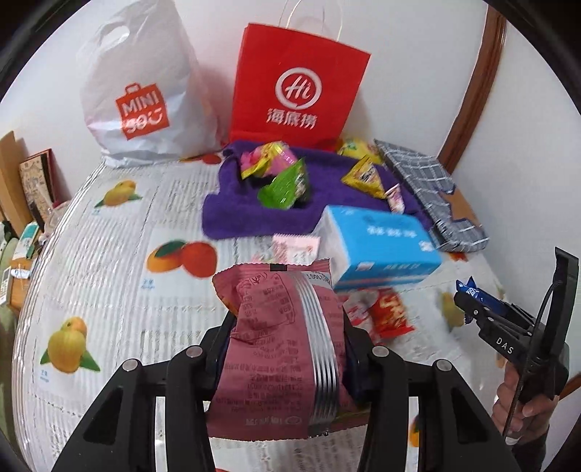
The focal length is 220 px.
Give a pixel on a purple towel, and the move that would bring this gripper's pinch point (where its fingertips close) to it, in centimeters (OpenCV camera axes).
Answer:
(247, 207), offset (-4.5, -8.6, 11.9)

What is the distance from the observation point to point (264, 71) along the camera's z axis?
0.951 ft

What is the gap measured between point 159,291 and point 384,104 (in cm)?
64.5

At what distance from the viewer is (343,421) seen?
0.07 metres

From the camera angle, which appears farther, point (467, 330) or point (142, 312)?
point (467, 330)

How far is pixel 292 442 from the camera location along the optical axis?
13.4 centimetres

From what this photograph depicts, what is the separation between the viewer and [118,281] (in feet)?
0.62

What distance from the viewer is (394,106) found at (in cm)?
46.8

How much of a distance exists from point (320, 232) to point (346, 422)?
22.2 centimetres

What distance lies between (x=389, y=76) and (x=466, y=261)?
19.27 inches

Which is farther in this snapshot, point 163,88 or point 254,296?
point 163,88

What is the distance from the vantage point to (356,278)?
0.747ft

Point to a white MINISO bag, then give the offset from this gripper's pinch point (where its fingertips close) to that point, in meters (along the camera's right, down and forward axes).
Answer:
(141,98), offset (-0.229, -0.279, 0.102)

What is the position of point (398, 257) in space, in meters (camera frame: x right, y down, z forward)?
(0.123, 0.006, 0.224)

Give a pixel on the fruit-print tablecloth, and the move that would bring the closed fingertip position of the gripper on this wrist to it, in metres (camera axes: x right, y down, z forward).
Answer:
(109, 290), offset (-0.188, 0.006, 0.049)

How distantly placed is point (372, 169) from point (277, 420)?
41.4 cm

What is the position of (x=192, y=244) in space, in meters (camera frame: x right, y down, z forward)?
(-0.110, -0.010, 0.245)

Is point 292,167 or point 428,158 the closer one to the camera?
point 292,167

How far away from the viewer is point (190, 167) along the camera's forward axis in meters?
0.35

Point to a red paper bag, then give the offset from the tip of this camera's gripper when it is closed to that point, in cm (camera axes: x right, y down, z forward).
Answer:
(294, 87), offset (1.4, -33.2, 19.2)

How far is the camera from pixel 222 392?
0.06m

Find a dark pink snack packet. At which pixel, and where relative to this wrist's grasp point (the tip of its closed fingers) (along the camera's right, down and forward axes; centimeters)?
(276, 337), offset (-0.4, -0.1, -4.6)
